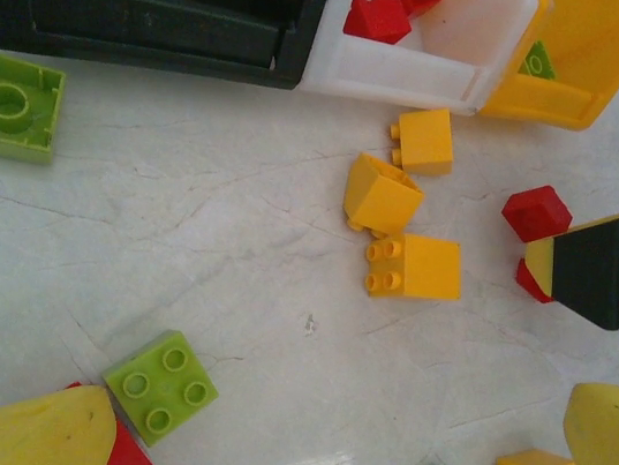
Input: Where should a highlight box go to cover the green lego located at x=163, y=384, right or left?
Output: left
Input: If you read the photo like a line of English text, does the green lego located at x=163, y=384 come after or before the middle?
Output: before
